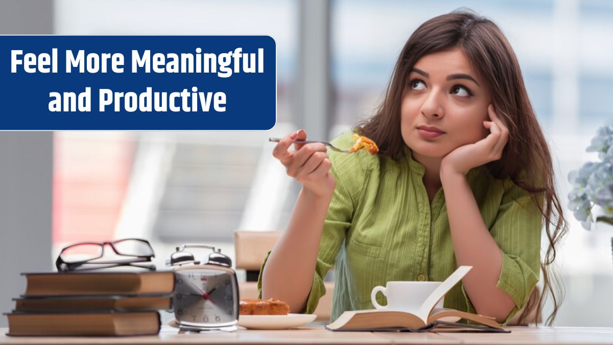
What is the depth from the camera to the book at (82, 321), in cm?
435.3
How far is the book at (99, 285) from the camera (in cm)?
437.6
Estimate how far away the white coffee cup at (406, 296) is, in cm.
464.8
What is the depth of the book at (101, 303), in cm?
437.0
